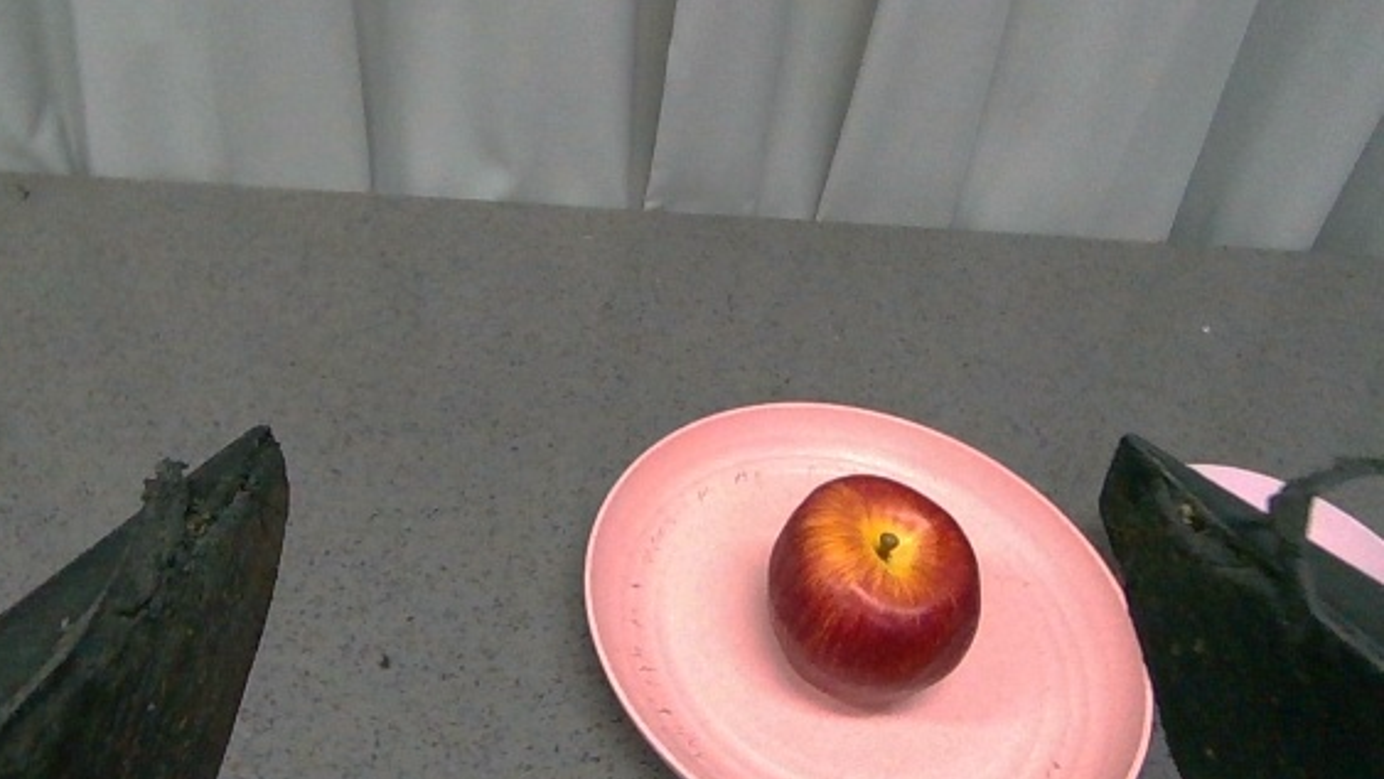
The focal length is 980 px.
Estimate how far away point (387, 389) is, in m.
0.529
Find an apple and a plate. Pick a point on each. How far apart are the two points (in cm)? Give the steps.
Apple: at (873, 571), depth ≈ 35.0 cm
Plate: at (1009, 760), depth ≈ 36.5 cm
Difference across the image ≈ 9.5 cm
Depth difference = 36.5 − 35.0 = 1.5 cm
Distance = √(difference across the image² + depth difference²) = √(9.5² + 1.5²) = 9.6 cm
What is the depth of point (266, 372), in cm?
53.5
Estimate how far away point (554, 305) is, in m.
0.602
